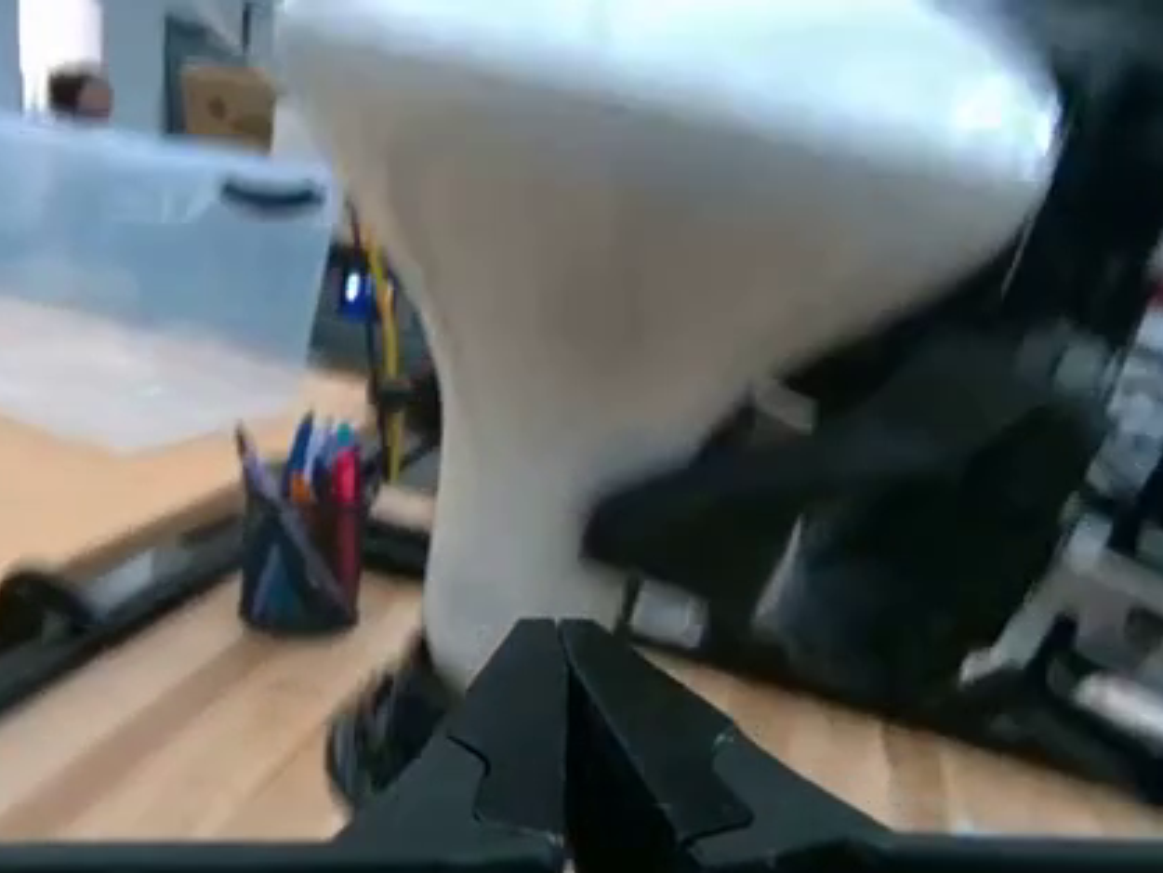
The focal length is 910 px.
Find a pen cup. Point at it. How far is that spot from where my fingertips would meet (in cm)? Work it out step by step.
Where the fingertips would meet: pixel (556, 669), depth ≈ 11.0 cm
Pen cup: pixel (302, 539), depth ≈ 56.3 cm
Forward = object depth - fingertip depth = 56.3 - 11.0 = 45.3 cm
Right of the fingertips ≈ -11.6 cm
Down from the fingertips ≈ -0.1 cm
Total distance = sqrt(forward^2 + right^2 + down^2) = sqrt(45.3^2 + (-11.6)^2 + (-0.1)^2) = 46.8 cm
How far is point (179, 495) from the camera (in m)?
0.728
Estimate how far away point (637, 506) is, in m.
0.135
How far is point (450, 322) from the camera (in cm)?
12.4
